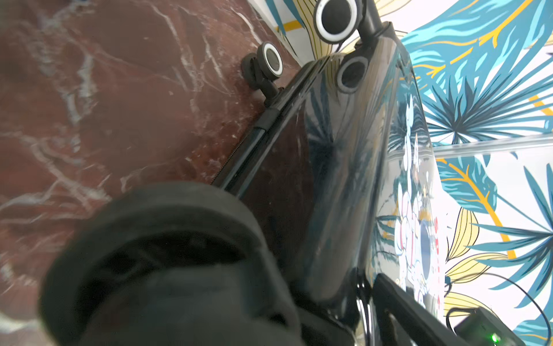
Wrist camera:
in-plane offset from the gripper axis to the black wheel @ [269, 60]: left: 1.0 cm, up: 9.7 cm
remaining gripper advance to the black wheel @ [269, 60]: 29.6 cm
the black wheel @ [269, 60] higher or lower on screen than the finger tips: higher
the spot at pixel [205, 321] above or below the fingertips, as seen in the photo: below
